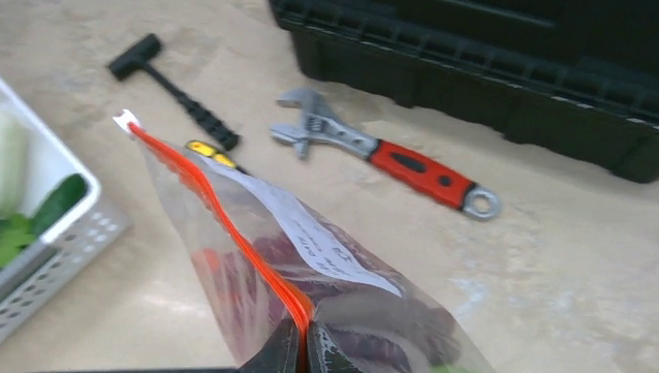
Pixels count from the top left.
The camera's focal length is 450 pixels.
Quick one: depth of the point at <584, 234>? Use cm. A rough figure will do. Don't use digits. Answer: Forty-two centimetres.
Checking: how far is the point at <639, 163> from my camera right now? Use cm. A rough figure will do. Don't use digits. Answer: Forty-one centimetres.
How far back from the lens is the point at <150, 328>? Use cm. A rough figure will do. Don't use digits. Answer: Forty-one centimetres.
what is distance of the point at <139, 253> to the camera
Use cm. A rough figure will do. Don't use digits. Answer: Forty-four centimetres.
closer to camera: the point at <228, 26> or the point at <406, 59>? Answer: The point at <406, 59>.
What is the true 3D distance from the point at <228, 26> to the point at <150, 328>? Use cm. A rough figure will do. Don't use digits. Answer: Thirty-eight centimetres.
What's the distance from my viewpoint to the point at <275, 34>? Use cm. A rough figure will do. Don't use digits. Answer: Fifty-six centimetres.
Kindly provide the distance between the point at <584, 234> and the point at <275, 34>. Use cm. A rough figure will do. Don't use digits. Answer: Forty-one centimetres.
